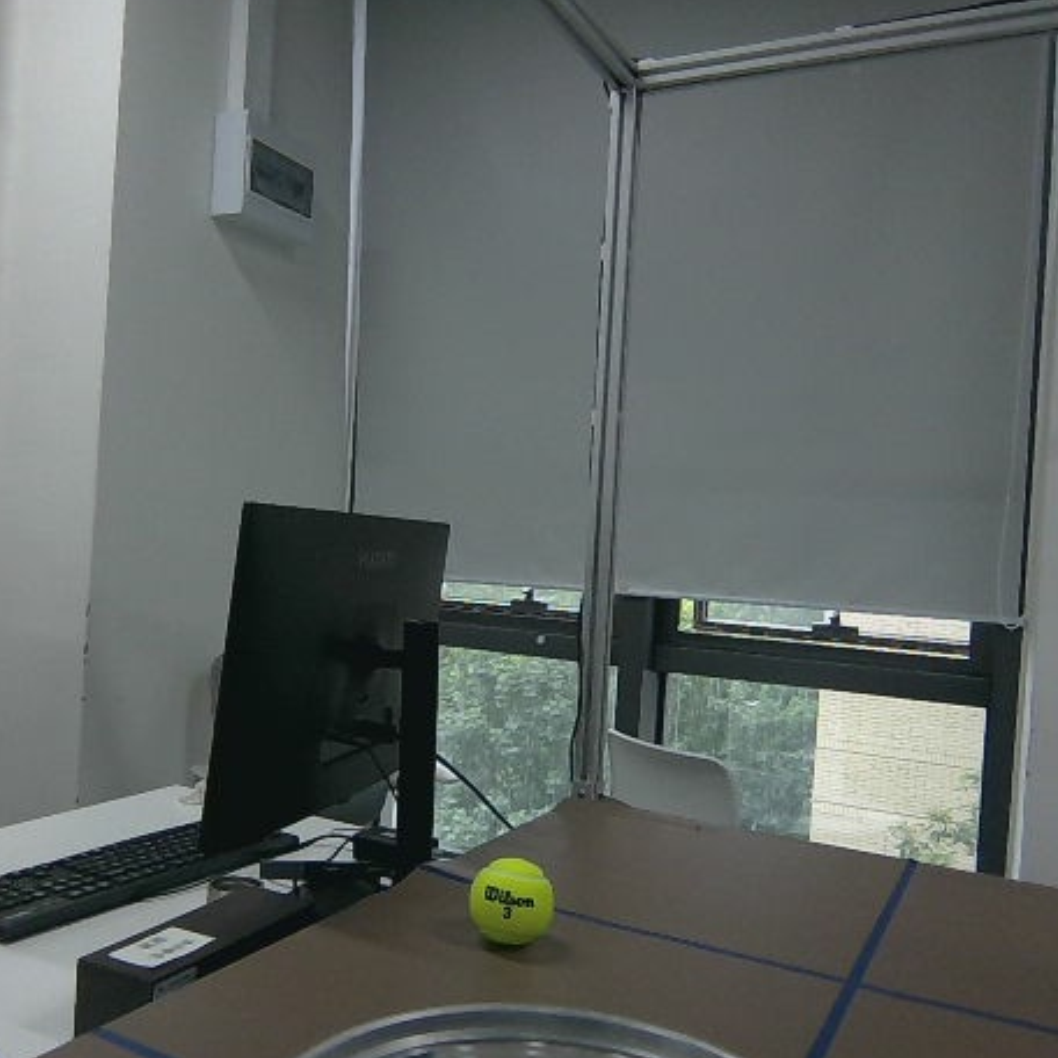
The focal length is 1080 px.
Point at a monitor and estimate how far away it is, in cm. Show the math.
Pixel: (328, 692)
Edges: (318, 811), (352, 514)
Apparent size = √((352 - 318)² + (811 - 514)²) = 299 px
Actual size ≈ 31.2 cm
Distance from the camera = focal length · actual size / apparent size = 1080 · 31.2 / 299 = 112.7 cm
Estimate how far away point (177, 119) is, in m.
2.411
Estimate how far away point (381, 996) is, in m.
0.758
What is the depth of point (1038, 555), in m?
2.093
